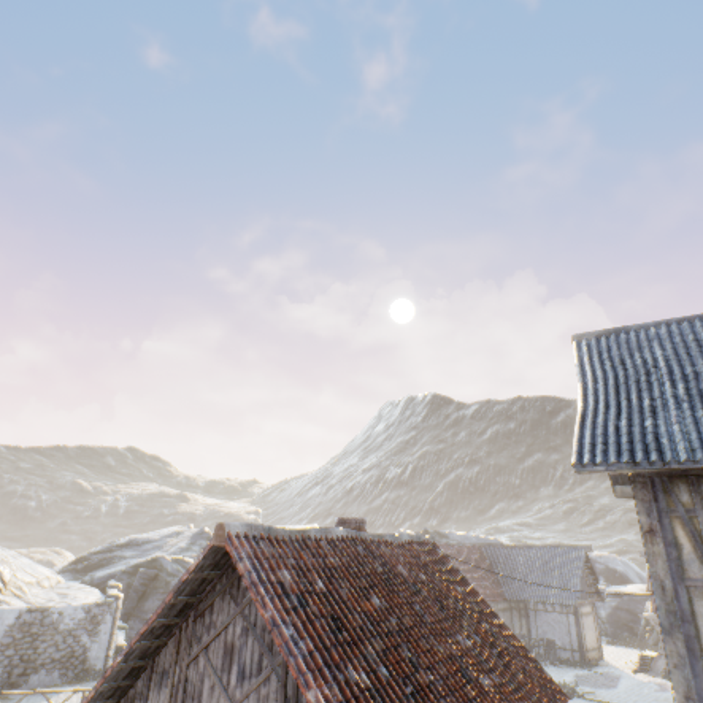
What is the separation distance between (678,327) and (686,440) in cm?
325

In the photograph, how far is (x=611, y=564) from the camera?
170 feet

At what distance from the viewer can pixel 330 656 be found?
7436 millimetres

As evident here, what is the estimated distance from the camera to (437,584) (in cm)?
1198

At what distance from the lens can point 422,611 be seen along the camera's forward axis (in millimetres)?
10345

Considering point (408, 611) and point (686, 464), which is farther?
point (408, 611)

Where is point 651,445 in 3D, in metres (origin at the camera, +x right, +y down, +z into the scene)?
(4.50, 1.35, 7.85)

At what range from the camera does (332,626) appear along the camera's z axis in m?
7.99

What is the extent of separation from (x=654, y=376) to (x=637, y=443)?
1.82m

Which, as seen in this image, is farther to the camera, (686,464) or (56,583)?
(56,583)

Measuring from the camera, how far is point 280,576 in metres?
8.06

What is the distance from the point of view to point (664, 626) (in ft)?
24.7

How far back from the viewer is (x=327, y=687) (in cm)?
693

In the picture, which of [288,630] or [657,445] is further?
[657,445]

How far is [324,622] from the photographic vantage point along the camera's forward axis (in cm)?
790

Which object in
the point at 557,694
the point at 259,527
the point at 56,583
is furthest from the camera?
the point at 56,583

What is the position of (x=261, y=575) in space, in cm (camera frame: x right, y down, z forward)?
(-131, 317, 778)

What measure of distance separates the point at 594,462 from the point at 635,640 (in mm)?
38590

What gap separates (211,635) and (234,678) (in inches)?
27.7

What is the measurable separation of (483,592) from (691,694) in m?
27.4

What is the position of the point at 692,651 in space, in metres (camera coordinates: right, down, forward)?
(4.50, 3.89, 7.23)

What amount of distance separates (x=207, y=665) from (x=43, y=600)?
27754mm

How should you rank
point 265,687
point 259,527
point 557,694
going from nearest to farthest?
point 265,687 → point 259,527 → point 557,694
